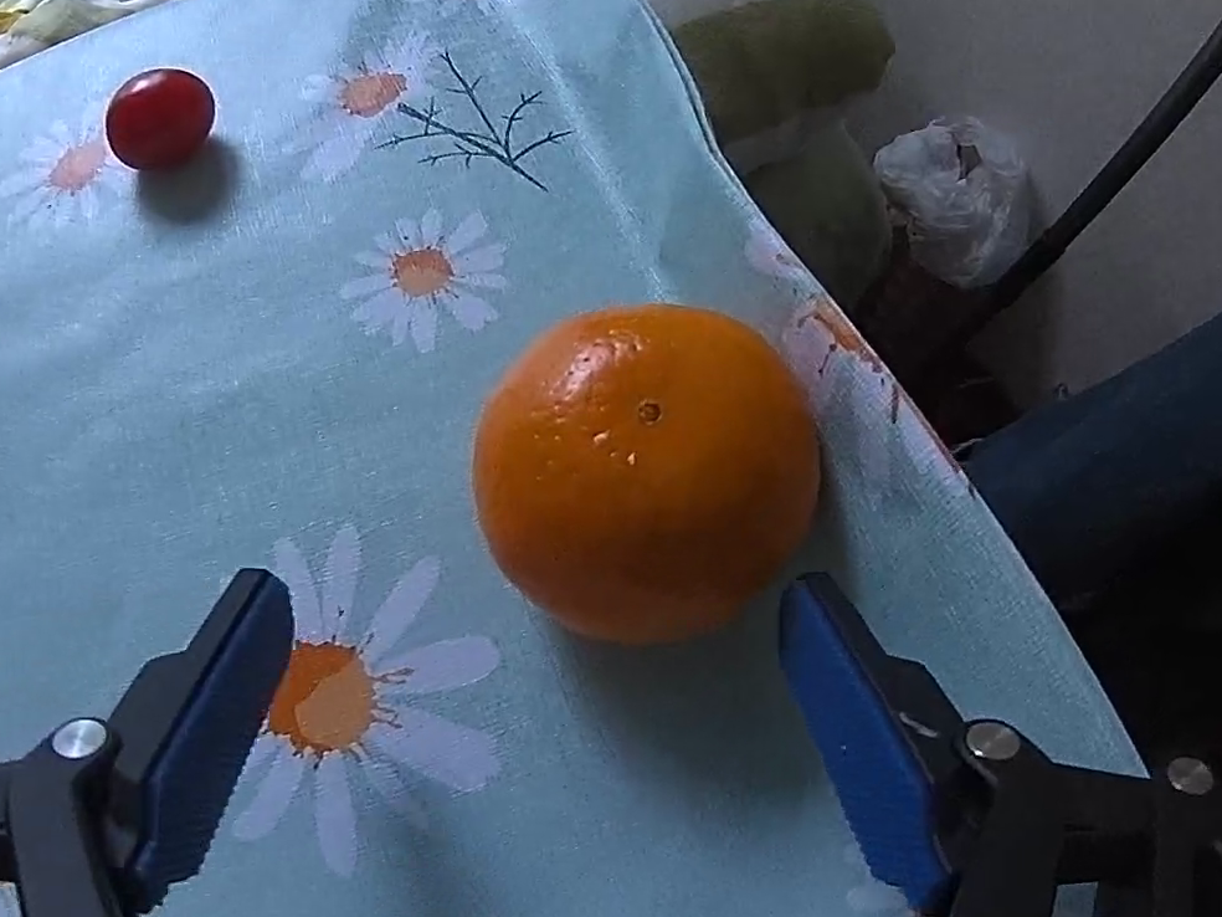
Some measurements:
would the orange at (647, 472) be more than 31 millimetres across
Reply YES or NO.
YES
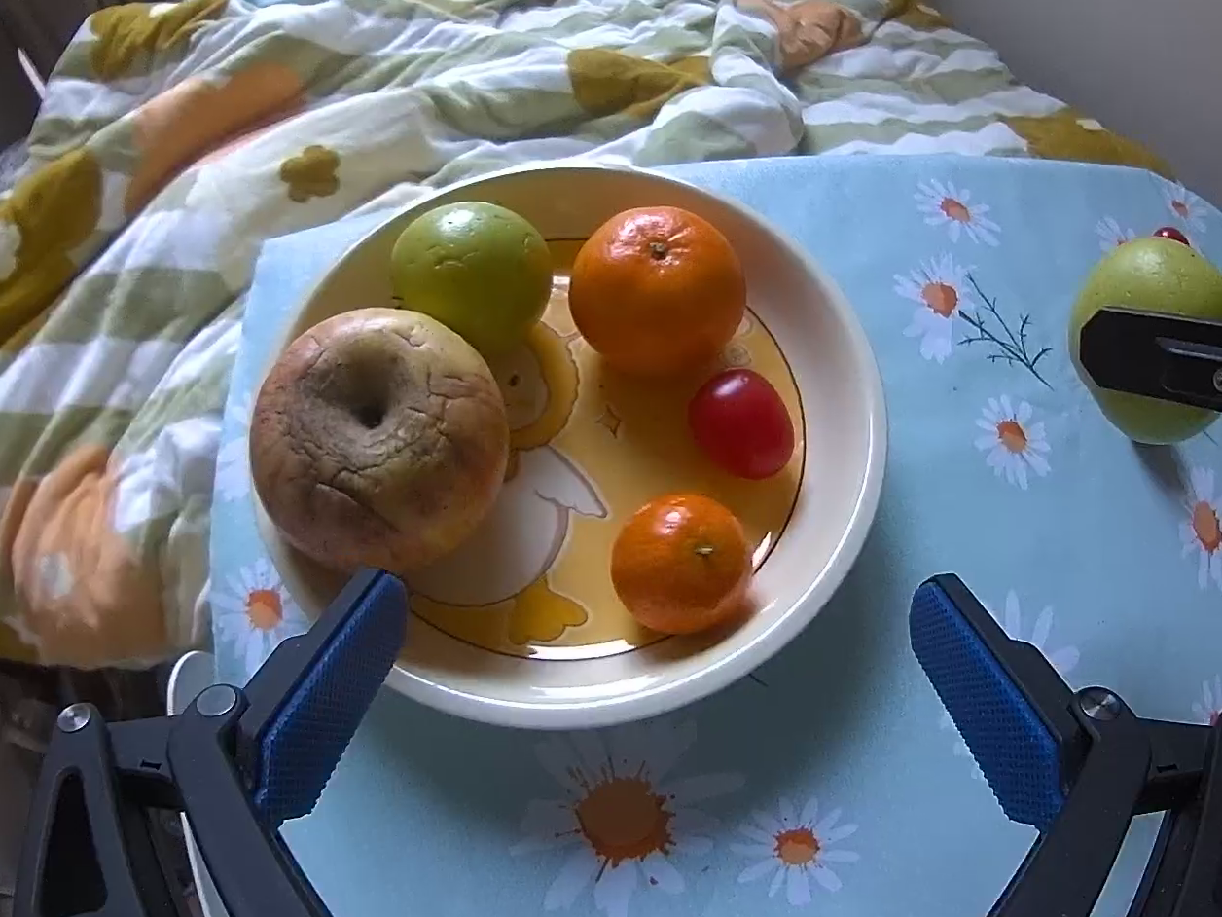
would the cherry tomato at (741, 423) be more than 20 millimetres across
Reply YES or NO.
YES
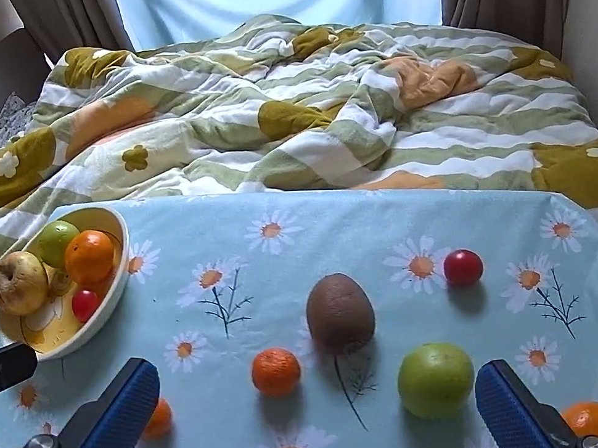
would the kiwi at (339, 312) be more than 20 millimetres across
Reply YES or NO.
YES
